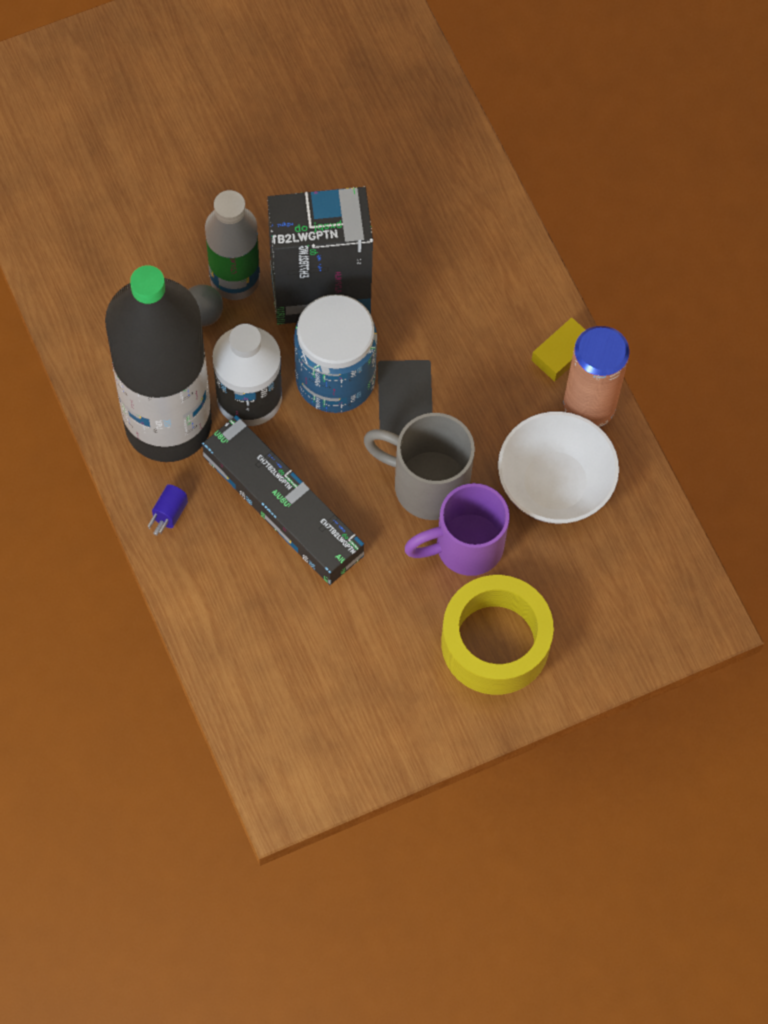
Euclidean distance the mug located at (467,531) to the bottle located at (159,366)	0.4 metres.
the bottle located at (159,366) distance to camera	2.3 metres.
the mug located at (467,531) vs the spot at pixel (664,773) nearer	The mug located at (467,531).
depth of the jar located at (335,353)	2.5 metres.
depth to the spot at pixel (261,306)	2.6 metres.
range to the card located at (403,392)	2.6 metres.
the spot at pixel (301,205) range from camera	2.5 metres.
